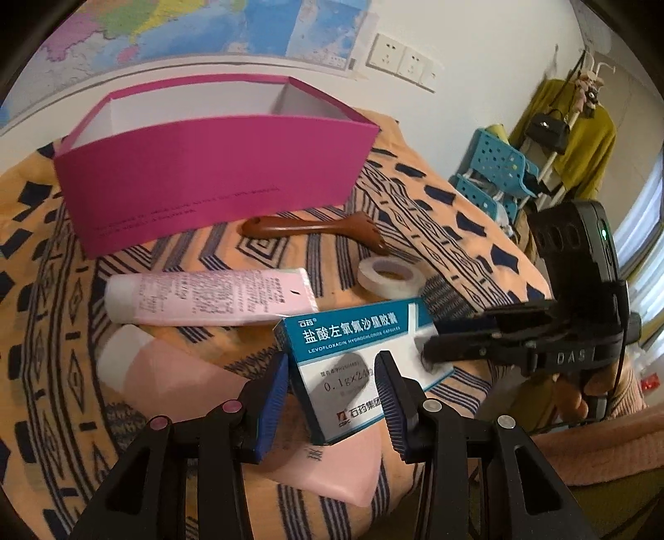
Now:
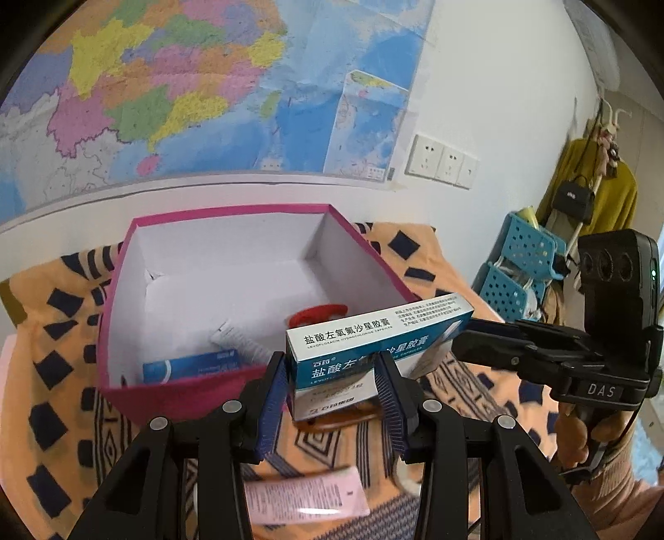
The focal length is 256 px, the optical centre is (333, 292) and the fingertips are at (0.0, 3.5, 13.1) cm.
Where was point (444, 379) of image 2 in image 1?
[406, 219]
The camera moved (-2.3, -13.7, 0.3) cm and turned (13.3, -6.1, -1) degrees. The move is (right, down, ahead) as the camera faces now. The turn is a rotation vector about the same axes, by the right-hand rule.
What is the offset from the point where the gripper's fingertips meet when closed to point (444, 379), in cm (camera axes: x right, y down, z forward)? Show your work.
In image 1: (406, 219)
Lens distortion: too large to triangulate
Estimated depth ≈ 31.0 cm
Right of the camera ≈ 15.1 cm
Down from the camera ≈ 11.8 cm
From the fingertips = (right, down, depth) − fingertips = (15.1, 11.8, 31.0) − (0.0, 3.5, 13.1) = (15.1, 8.3, 17.9) cm
Between the fingers? no
